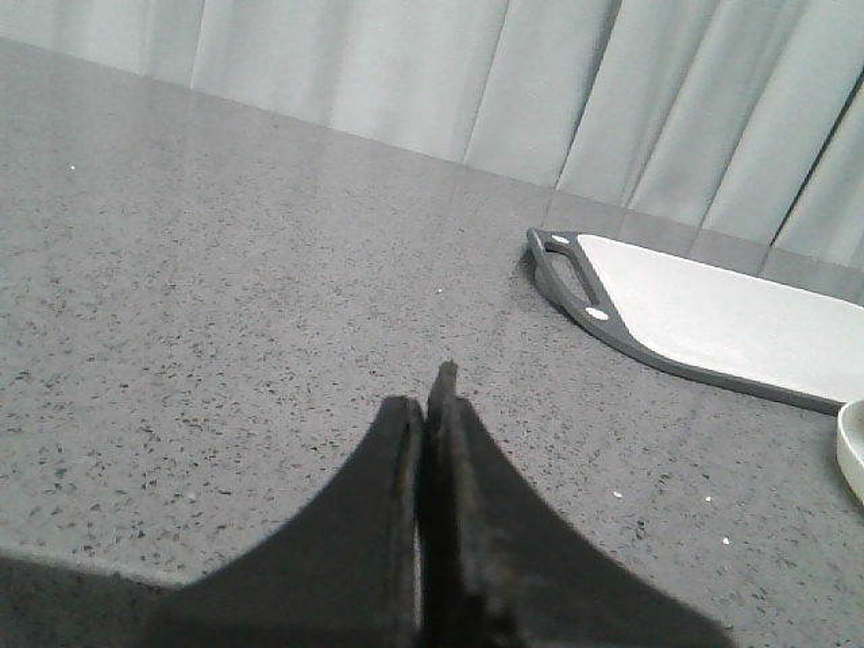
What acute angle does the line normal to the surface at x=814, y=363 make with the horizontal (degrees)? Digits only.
89
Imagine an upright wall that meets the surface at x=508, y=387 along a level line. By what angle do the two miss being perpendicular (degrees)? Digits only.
0
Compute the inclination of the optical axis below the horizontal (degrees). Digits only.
26
